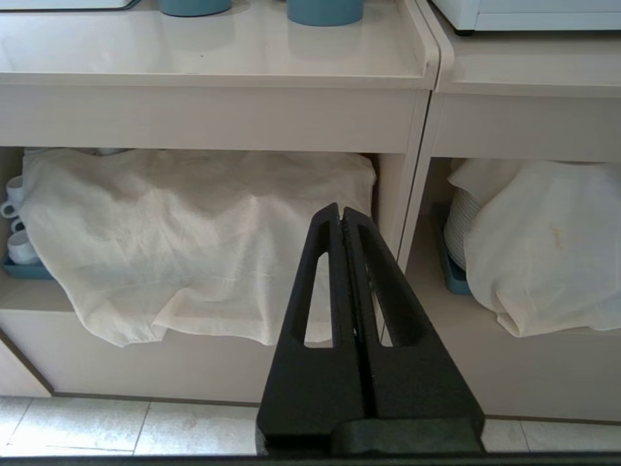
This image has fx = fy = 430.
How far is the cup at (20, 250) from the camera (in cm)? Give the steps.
Physical size ~ 7.2 cm
Edge pixels: (12, 234), (28, 265)
Size in the image = sqrt((28 - 12)**2 + (265 - 234)**2) = 35 px
Distance = focal length * physical size / size in the image = 430 * 7.2 / 35 = 88.5 cm
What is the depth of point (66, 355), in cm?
96.4
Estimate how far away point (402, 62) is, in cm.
51.2
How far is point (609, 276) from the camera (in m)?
0.77
